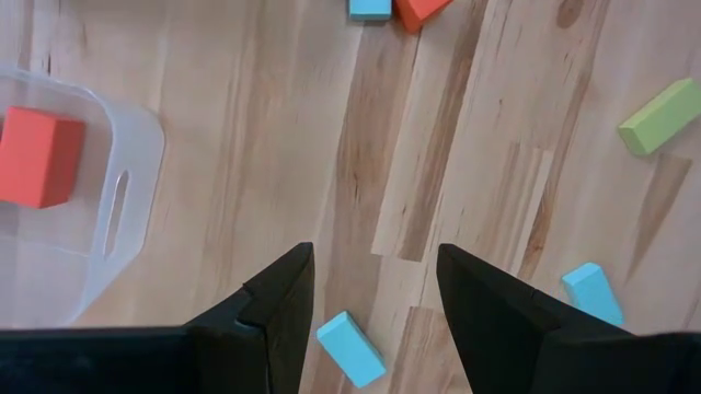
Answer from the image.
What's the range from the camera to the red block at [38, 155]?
The red block at [38, 155] has a depth from the camera of 22 cm.
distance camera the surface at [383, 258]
The camera sees the surface at [383, 258] at a depth of 30 cm.
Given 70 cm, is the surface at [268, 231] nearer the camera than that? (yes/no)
yes
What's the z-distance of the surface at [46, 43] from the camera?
The surface at [46, 43] appears at a camera distance of 24 cm.
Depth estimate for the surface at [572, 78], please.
The surface at [572, 78] appears at a camera distance of 28 cm.
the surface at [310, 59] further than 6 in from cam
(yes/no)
yes
